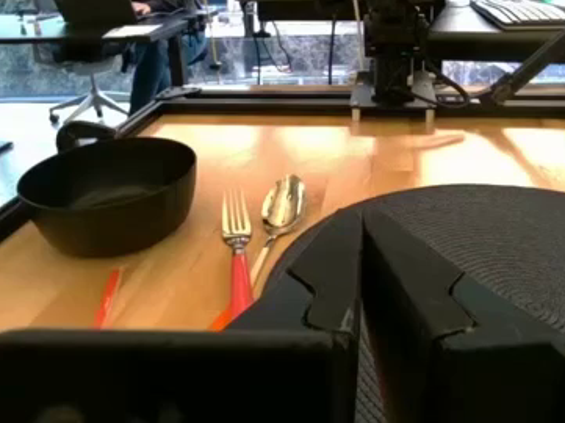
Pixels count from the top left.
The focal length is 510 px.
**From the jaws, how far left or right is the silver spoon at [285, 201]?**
About 3.1cm left.

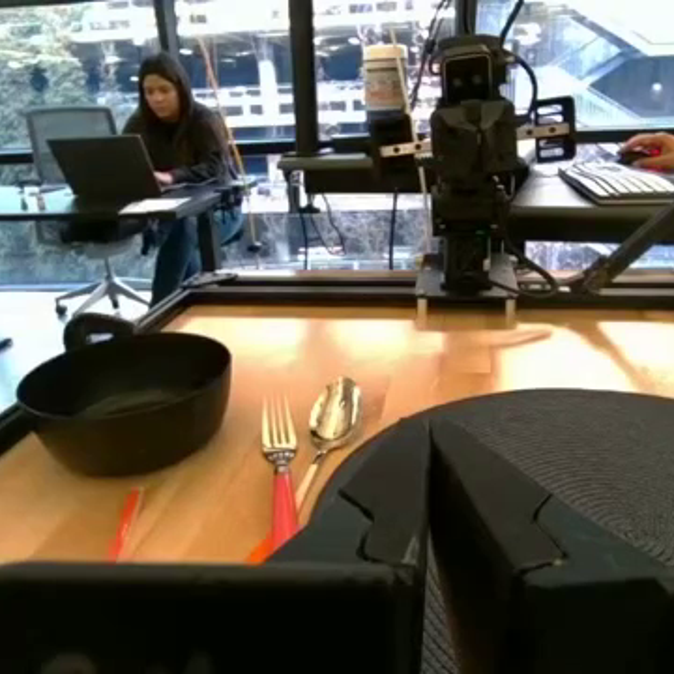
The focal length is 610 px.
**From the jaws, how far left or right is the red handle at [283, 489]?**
About 6.4cm left.

